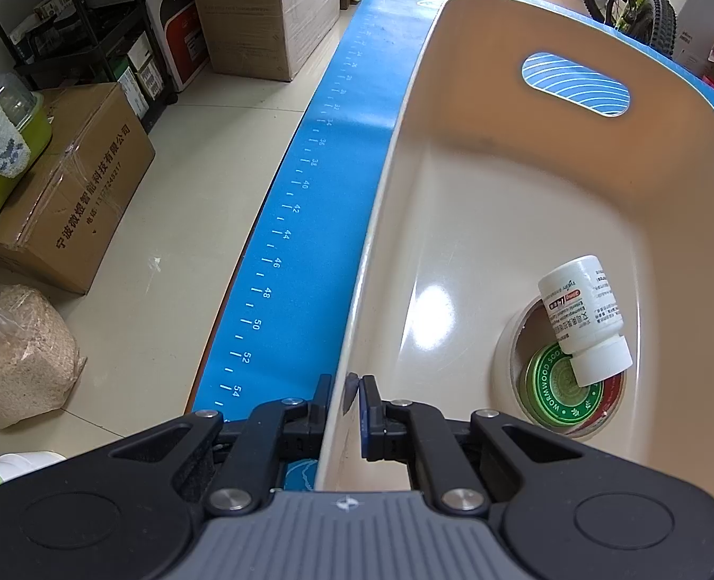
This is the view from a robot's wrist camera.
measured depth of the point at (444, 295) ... 0.23 meters
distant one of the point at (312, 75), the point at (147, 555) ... The point at (312, 75)
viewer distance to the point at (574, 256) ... 0.24 meters
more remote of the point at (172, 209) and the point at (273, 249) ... The point at (172, 209)
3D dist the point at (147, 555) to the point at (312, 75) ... 1.11 meters
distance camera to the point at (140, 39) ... 0.69 meters
